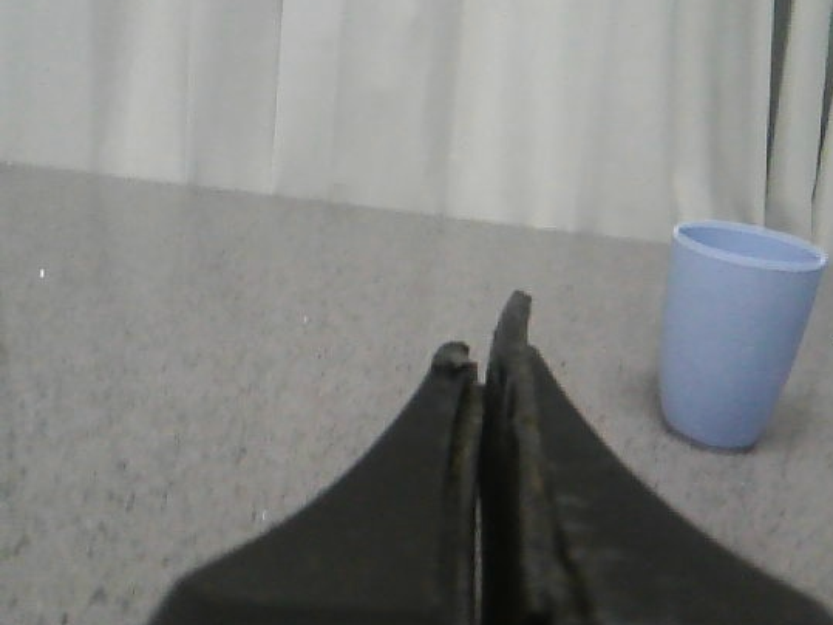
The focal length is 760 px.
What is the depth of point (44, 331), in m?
0.444
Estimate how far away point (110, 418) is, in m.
0.365
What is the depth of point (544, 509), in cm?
7.5
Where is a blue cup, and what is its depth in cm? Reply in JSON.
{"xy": [739, 279], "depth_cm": 37.1}
